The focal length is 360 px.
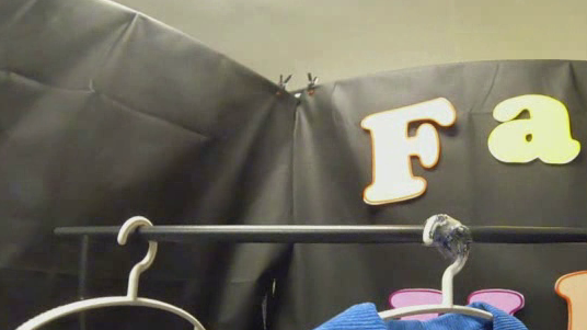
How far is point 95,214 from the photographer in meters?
0.620

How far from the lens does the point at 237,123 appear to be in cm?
99.5

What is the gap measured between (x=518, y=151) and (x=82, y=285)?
87.4cm

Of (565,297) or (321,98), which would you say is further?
(321,98)

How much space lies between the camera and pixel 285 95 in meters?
1.203

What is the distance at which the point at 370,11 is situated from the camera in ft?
5.737

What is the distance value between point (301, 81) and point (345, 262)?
2.670 feet

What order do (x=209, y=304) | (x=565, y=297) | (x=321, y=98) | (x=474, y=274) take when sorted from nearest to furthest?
1. (x=565, y=297)
2. (x=474, y=274)
3. (x=209, y=304)
4. (x=321, y=98)

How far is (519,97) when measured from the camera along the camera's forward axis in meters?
0.767

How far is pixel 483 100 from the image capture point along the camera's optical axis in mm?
828

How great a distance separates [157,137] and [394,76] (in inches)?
28.18

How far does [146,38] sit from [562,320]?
47.29 inches

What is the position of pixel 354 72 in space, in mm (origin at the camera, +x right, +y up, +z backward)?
(220, 426, -1357)

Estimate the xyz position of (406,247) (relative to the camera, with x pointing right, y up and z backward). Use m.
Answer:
(0.264, -0.214, -0.763)

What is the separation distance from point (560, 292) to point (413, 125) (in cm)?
60.6

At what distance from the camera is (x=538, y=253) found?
56.6cm

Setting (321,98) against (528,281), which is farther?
(321,98)

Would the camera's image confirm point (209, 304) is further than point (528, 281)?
Yes

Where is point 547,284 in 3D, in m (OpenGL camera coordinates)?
(0.503, -0.249, -0.524)

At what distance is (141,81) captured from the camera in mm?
773

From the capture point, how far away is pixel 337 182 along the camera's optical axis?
3.180 ft

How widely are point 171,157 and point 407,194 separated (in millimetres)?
578

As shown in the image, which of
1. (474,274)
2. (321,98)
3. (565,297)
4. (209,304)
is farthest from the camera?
(321,98)
